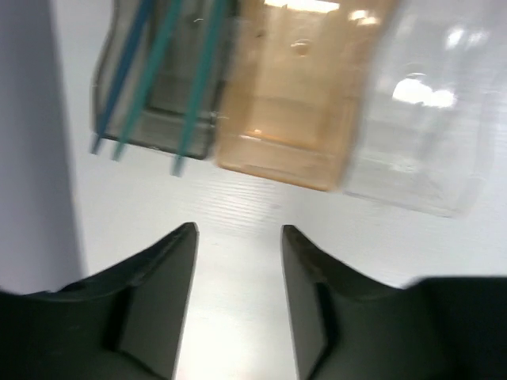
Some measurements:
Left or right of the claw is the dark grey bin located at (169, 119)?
left
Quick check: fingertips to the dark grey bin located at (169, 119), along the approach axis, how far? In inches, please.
5.0 inches
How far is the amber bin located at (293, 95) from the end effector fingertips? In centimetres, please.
13.6 centimetres
